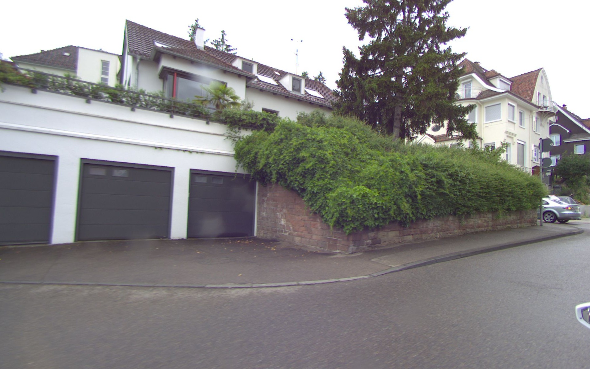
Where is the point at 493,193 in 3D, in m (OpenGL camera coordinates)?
(7.32, -0.26, -11.32)

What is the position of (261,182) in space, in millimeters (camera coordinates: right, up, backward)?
(-1337, 165, -11410)

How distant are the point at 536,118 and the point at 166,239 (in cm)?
3966

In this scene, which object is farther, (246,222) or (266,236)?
(246,222)

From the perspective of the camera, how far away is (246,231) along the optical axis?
12.0m

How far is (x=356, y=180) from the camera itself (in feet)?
27.1

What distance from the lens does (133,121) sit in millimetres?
9863

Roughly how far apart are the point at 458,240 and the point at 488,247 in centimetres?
74

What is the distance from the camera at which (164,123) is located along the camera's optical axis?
1047 centimetres

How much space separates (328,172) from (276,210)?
299 centimetres

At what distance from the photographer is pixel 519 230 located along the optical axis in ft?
36.2

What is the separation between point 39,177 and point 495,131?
33505 mm

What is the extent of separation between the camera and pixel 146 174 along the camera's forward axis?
10.0 m

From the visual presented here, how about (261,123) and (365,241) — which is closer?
(365,241)

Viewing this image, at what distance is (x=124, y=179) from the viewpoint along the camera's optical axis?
383 inches

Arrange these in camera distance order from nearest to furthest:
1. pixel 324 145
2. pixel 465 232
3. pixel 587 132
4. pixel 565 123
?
1. pixel 324 145
2. pixel 465 232
3. pixel 587 132
4. pixel 565 123

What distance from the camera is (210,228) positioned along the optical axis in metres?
11.2

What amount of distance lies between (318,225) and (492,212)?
7348 millimetres

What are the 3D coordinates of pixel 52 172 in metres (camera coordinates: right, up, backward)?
(-6.99, 0.37, -8.63)

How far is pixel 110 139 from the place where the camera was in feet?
30.9

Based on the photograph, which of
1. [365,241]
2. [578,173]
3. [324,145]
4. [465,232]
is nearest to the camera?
[365,241]

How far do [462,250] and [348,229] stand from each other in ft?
9.53

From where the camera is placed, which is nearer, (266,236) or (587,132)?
(266,236)
